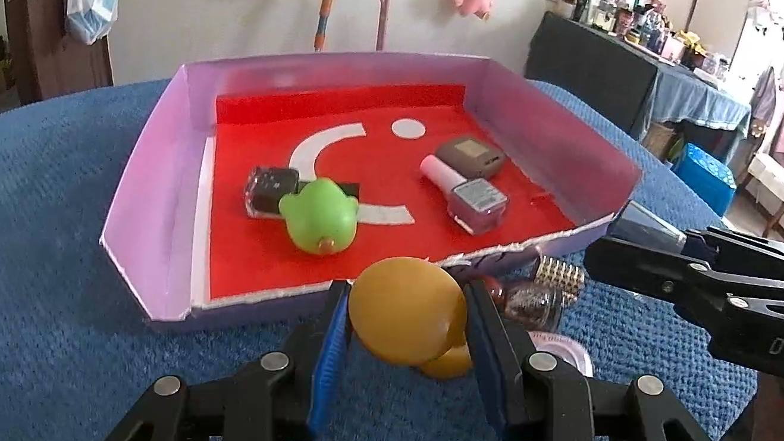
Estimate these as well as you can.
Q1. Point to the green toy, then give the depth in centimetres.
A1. (320, 223), 19.5 centimetres

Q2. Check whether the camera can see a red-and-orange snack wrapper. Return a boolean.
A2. False

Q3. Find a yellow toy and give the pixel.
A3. (405, 318)

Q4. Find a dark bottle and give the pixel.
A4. (269, 189)

